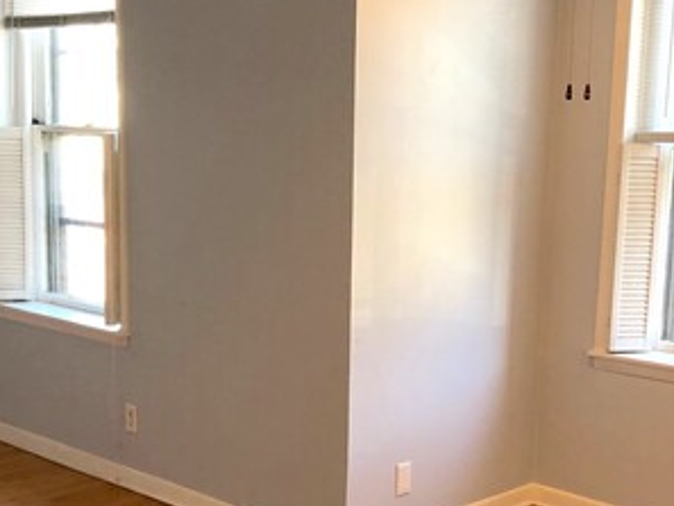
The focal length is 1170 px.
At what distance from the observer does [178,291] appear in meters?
4.39

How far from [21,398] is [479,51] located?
8.52 ft

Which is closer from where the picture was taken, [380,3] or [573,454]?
[380,3]

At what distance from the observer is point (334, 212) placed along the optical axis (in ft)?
12.4

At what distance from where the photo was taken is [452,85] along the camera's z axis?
13.3ft

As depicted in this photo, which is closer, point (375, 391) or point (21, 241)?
point (375, 391)

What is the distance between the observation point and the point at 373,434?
12.8 ft

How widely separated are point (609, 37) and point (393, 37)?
0.92 m

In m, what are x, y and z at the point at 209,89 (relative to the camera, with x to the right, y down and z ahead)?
(-0.45, -0.57, 4.18)

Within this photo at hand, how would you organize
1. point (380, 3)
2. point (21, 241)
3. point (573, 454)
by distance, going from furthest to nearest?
point (21, 241) → point (573, 454) → point (380, 3)

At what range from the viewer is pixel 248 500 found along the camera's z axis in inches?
165

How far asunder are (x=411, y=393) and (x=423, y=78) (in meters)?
1.07

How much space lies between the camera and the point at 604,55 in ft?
14.0

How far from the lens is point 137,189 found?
14.9 feet

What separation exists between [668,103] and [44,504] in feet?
9.12

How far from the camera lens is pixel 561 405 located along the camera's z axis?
4476mm

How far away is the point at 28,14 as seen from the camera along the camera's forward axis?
5.09 meters

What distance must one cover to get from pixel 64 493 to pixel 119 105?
1549 millimetres

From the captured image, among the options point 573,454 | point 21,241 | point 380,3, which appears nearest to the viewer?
point 380,3

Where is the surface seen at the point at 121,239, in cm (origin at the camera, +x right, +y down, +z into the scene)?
(-85, -5, 461)

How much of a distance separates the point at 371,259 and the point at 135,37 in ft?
4.49

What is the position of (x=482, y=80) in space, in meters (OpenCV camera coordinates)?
(0.51, -0.60, 4.16)

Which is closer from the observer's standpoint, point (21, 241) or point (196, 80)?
point (196, 80)
